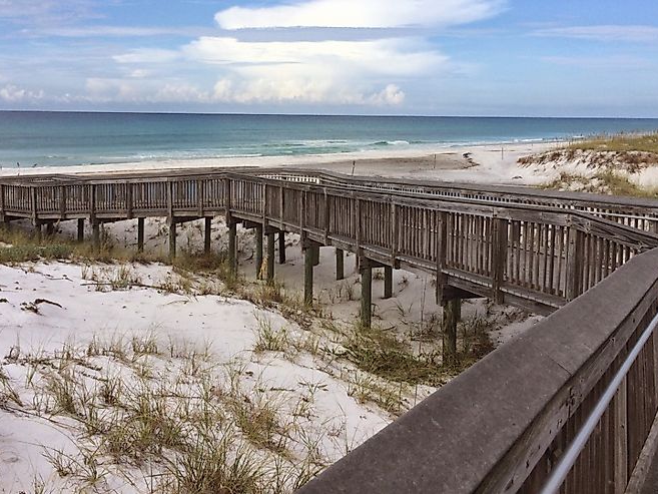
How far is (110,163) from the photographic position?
57.9 metres

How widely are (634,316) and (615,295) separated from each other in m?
0.37

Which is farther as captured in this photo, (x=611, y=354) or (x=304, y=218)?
(x=304, y=218)

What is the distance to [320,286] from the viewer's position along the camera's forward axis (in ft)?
58.2

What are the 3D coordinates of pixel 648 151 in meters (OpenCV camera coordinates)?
(12.86, -3.83, 29.26)

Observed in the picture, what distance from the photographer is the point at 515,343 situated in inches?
80.2

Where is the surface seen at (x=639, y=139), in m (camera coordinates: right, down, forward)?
(15.64, -5.40, 36.59)

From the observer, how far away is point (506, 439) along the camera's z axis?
1.59 meters

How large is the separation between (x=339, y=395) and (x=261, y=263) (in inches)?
446

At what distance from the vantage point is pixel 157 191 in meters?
20.5

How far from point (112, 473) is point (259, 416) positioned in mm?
1526

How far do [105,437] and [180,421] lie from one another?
635 mm

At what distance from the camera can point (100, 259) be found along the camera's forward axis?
550 inches

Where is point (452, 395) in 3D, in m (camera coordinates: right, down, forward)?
(0.28, 0.34, 1.65)

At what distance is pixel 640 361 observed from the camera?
3822 millimetres

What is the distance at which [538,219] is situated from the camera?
8.73 m

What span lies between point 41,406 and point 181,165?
4923 centimetres

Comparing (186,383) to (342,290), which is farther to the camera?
(342,290)

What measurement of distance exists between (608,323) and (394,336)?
9.60m

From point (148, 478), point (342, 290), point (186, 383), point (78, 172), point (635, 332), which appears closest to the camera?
point (635, 332)

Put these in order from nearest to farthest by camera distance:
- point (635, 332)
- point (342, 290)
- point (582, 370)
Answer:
1. point (582, 370)
2. point (635, 332)
3. point (342, 290)

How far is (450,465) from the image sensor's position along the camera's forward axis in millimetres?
1435

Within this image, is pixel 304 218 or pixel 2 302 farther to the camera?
pixel 304 218
